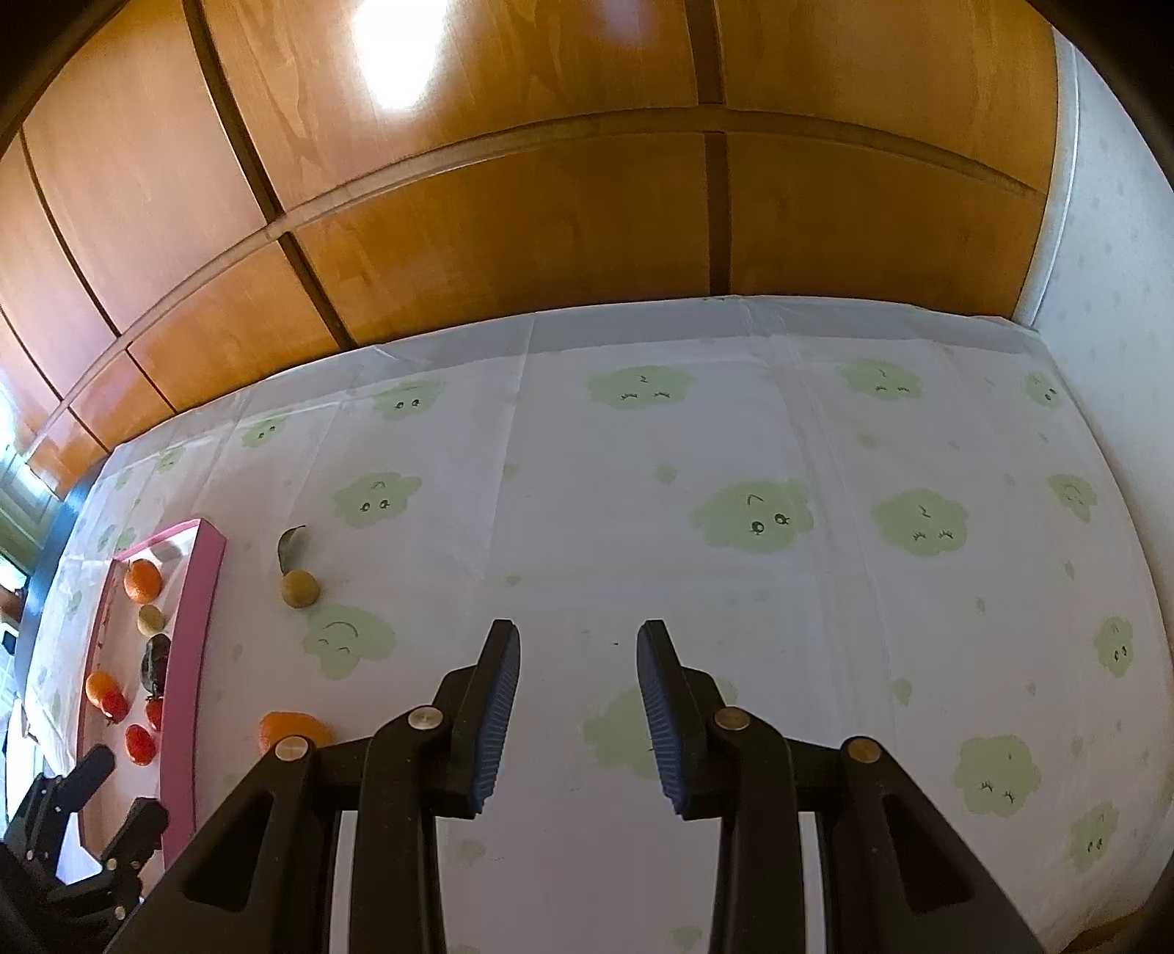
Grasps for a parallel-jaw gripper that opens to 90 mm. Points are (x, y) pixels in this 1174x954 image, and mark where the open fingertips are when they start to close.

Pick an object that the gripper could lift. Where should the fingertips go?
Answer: [[303, 566], [304, 621]]

